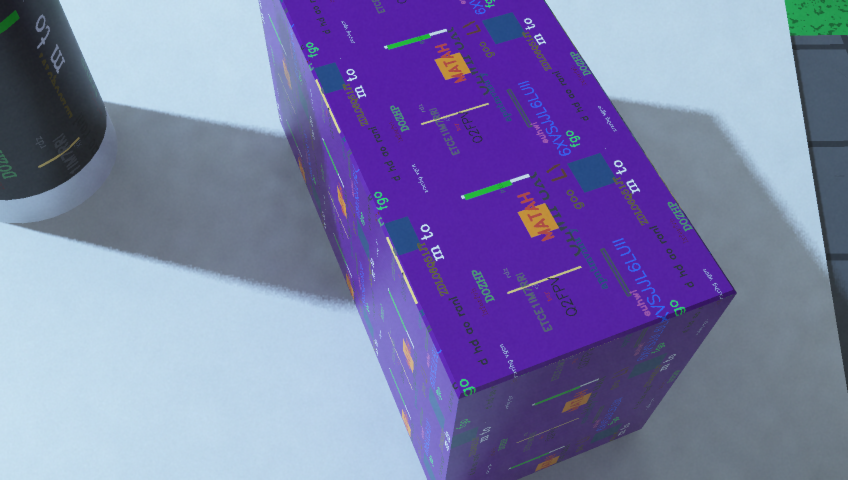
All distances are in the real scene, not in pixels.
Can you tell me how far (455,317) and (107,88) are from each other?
21.7 cm

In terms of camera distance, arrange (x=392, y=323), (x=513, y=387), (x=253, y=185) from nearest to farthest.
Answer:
(x=513, y=387), (x=392, y=323), (x=253, y=185)

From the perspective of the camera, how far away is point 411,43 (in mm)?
241

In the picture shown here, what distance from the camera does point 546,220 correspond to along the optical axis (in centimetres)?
21.3

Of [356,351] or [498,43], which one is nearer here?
[498,43]

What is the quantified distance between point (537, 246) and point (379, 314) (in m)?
0.067

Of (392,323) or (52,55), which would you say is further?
(52,55)

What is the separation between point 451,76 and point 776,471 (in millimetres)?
161

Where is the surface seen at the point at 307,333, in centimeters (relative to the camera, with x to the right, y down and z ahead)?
(-3.9, 3.1, 30.0)

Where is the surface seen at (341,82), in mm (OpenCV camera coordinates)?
(-22, -41, 233)

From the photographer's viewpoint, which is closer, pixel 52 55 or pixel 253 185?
pixel 52 55

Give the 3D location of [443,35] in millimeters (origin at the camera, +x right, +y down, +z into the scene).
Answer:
(5, -56, 242)

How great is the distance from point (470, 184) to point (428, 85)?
0.108 feet

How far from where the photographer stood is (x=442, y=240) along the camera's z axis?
209 millimetres

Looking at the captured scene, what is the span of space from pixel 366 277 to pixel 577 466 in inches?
3.55

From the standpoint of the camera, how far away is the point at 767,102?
357 millimetres

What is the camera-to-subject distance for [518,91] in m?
0.233

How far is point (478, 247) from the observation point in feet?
0.683

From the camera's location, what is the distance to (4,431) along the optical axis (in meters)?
0.280

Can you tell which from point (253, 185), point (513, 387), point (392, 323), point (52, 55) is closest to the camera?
point (513, 387)

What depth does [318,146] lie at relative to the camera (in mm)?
267

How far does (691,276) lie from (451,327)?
2.26 inches

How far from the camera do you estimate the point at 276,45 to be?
284mm
